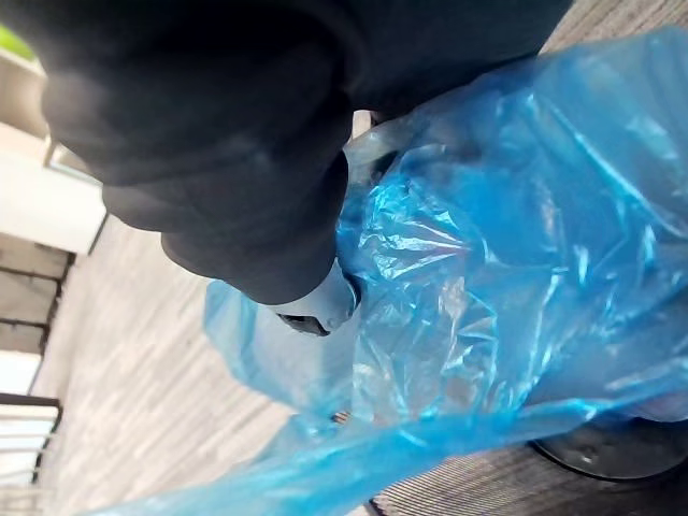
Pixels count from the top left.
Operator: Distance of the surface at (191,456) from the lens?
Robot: 98.8 centimeters
